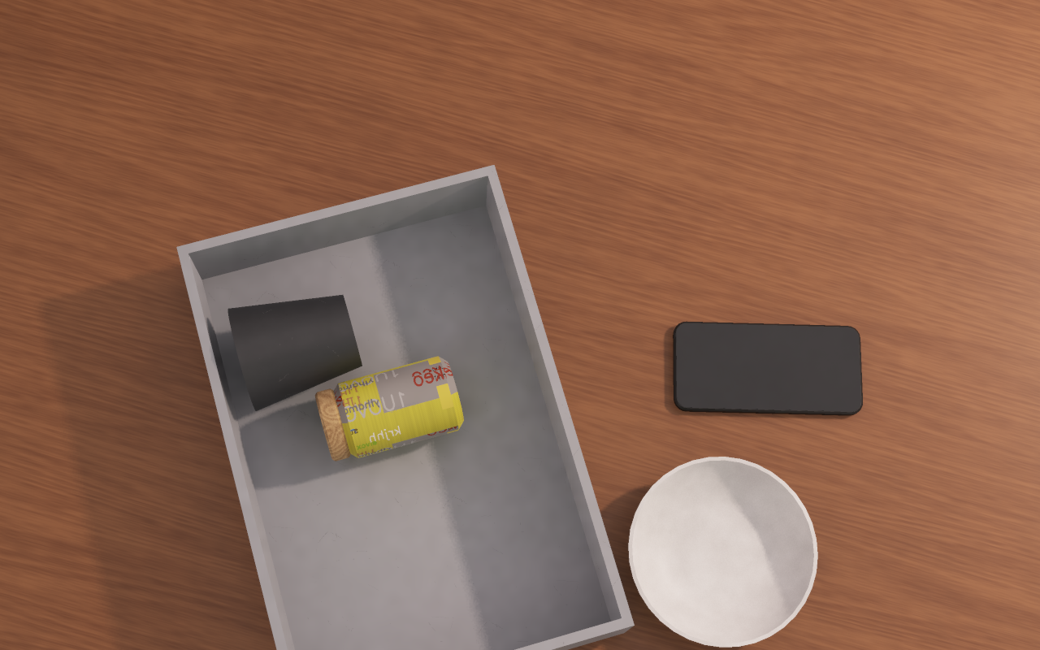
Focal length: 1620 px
Q: Check whether the distance from the camera to the cup at (292, 346) is below 300 centimetres. Reply YES or NO.
A: YES
Q: From where this photo was taken, how far away is the phone at (767, 368) in centimeters? Roughly is fine. Don't use digits.
A: One hundred thirty-three centimetres
Q: What distance separates the bowl at (722, 552) from the camera in centimeters? Roughly is fine. Don't use digits.
A: One hundred thirty centimetres
Q: Could you estimate how far the spot at (53, 10) is from the camera in centimeters? Roughly is fine. Don't use digits.
A: One hundred forty centimetres
Q: What's the 3D distance the cup at (292, 346) to the bowl at (722, 552) in centimeters? Roughly is fine. Don't use digits.
A: Thirty-eight centimetres
Q: Compute the depth of the jar at (390, 409) in camera coordinates. (Unit: centimeters) Roughly is fine. Don't use digits.
A: One hundred twenty-six centimetres
